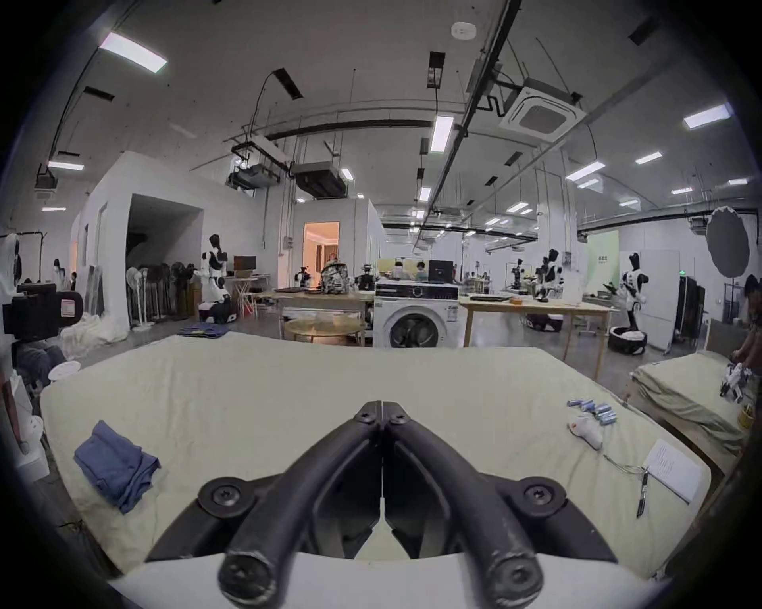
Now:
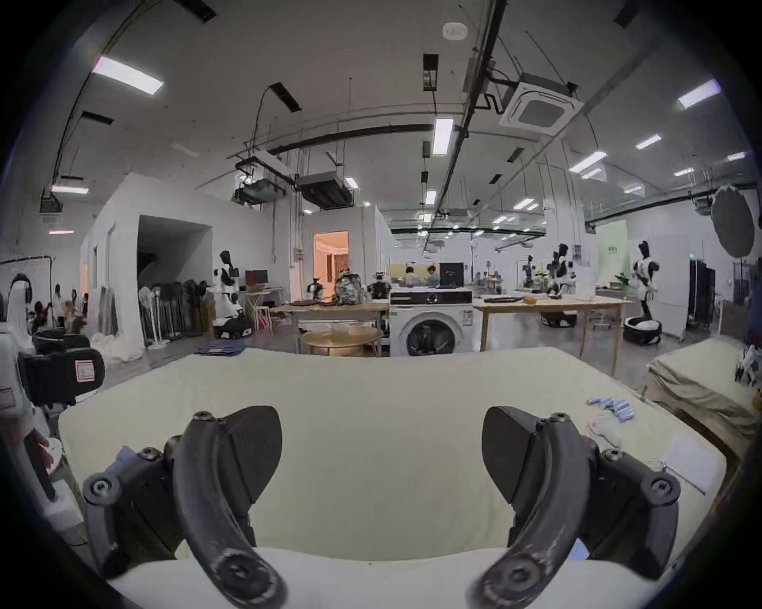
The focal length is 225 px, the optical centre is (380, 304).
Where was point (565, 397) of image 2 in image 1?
[546, 397]
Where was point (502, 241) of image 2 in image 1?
[493, 243]
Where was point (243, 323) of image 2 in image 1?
[229, 308]
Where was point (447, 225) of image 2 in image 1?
[440, 223]
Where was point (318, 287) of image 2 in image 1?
[306, 276]
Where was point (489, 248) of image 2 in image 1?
[480, 248]
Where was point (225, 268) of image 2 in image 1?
[214, 251]
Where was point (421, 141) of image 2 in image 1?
[420, 137]
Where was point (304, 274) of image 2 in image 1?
[293, 263]
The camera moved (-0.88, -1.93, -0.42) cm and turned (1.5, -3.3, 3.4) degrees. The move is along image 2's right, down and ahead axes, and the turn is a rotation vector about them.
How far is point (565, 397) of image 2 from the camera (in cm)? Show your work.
Match in image 1: (546, 397)
Lens distortion: too large to triangulate
Depth ≈ 53.4 cm
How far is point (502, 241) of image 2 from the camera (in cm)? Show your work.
Match in image 1: (493, 243)
Lens distortion: too large to triangulate
Depth ≈ 782.9 cm
